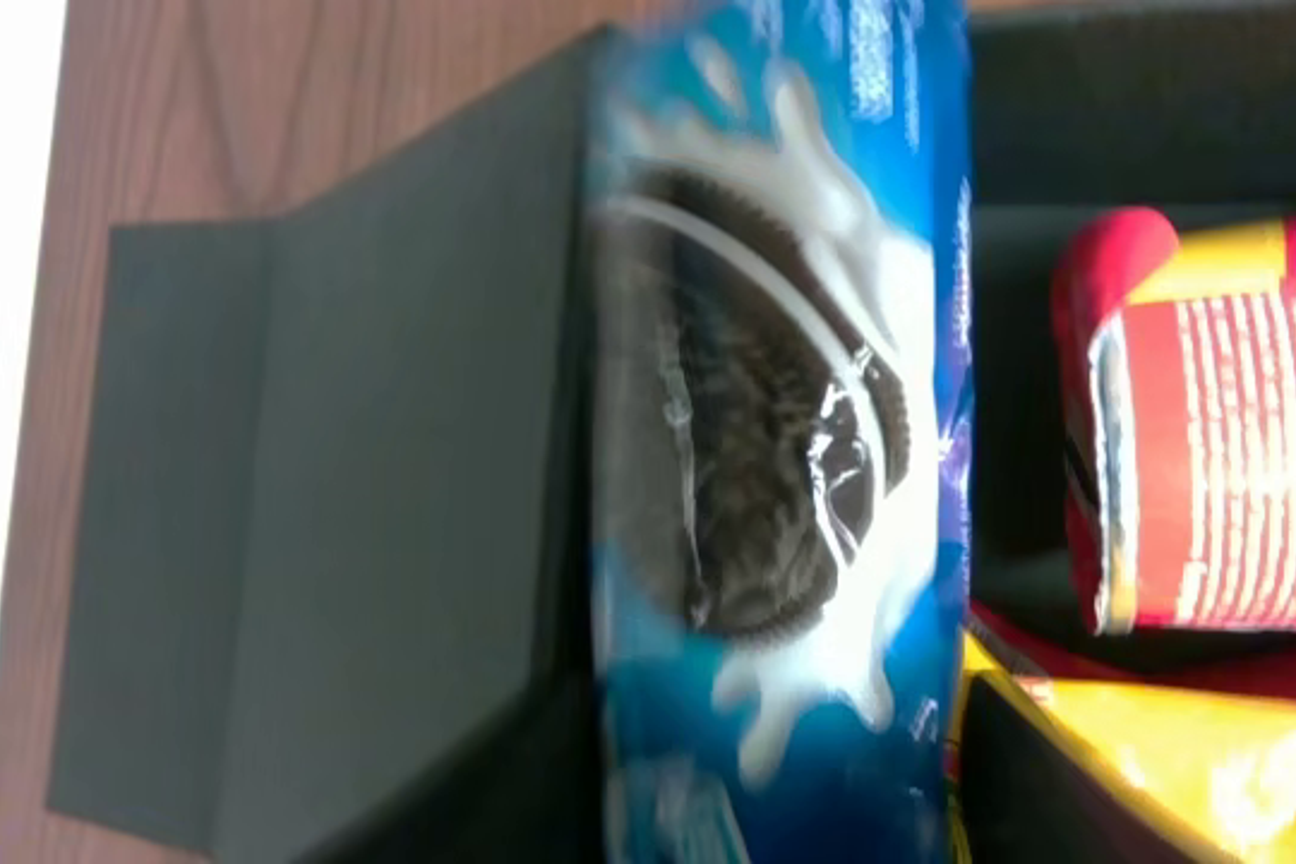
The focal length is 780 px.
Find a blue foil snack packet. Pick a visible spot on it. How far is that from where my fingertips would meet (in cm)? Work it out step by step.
Where the fingertips would meet: at (758, 709), depth ≈ 9.5 cm
Blue foil snack packet: at (778, 226), depth ≈ 7.3 cm
Ahead = object depth - fingertip depth = 7.3 - 9.5 = -2.2 cm
Right of the fingertips ≈ 0.2 cm
Down from the fingertips ≈ -5.3 cm
Total distance = √(ahead² + right² + down²) = √((-2.2)² + 0.2² + (-5.3)²) = 5.7 cm
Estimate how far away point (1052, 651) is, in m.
0.161
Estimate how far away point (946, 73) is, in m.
0.073
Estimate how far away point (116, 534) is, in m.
0.261
